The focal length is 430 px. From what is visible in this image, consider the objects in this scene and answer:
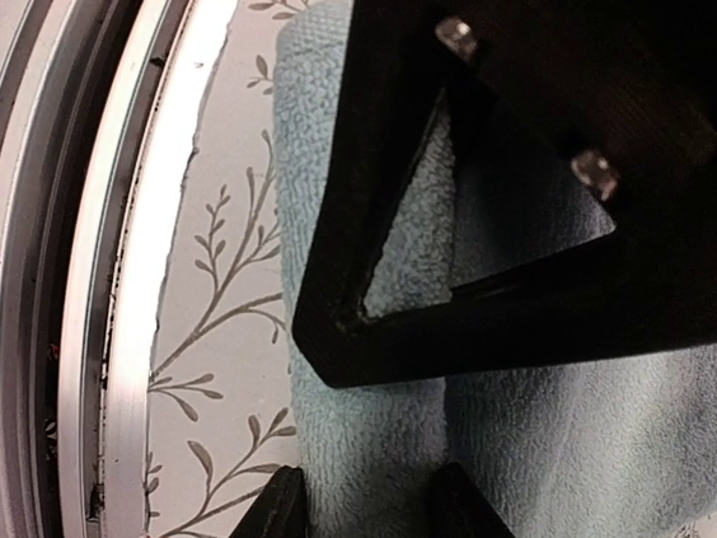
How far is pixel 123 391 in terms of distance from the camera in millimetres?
100

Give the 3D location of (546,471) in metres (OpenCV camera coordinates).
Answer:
(0.051, 0.056, 0.103)

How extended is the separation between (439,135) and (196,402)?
0.277 ft

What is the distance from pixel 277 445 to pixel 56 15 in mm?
136

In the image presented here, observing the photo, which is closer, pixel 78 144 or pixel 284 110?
pixel 284 110

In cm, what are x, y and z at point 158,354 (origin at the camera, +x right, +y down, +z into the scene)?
(-5.0, 2.1, 9.9)

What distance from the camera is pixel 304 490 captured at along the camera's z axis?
0.295 feet

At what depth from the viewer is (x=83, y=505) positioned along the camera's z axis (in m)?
0.113

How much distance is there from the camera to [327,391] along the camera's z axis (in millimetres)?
84

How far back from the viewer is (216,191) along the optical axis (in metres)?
0.099

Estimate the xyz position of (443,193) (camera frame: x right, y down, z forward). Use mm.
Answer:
(14, -13, 71)

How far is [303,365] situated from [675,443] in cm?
13.0

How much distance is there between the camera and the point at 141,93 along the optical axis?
0.110 meters

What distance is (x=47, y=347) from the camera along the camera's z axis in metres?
0.111

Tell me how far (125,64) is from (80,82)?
0.015 meters

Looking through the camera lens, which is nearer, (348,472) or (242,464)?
(348,472)

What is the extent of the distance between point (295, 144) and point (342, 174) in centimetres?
2.2

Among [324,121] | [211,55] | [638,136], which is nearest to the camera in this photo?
[638,136]

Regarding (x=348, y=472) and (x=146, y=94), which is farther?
(x=146, y=94)

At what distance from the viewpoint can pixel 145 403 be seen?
99 mm

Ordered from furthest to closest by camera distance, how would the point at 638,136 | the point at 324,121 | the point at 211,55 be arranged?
the point at 211,55, the point at 324,121, the point at 638,136

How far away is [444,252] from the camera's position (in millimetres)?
73
